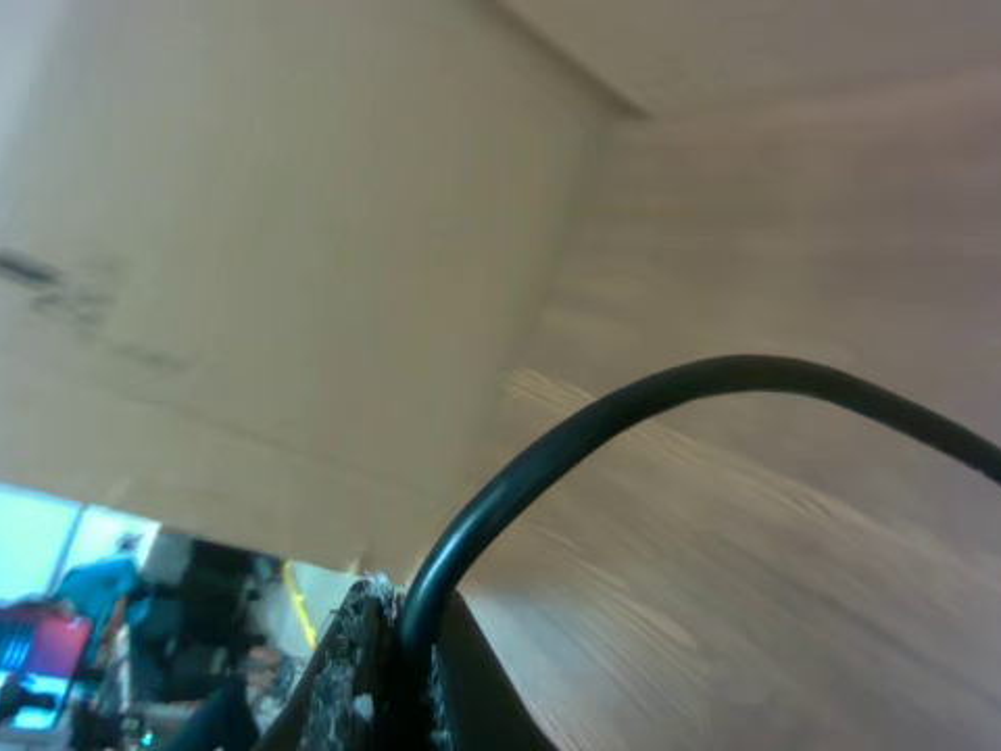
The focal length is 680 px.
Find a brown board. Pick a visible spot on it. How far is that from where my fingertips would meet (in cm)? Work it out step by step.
Where the fingertips would meet: at (422, 620), depth ≈ 9.5 cm
Brown board: at (242, 272), depth ≈ 81.9 cm
Forward = object depth − fingertip depth = 81.9 − 9.5 = 72.4 cm
Right of the fingertips ≈ -21.8 cm
Down from the fingertips ≈ -15.6 cm
Total distance = √(forward² + right² + down²) = √(72.4² + (-21.8)² + (-15.6)²) = 77.2 cm
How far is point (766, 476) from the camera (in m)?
0.588
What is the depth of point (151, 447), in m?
0.821
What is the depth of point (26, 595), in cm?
359.2
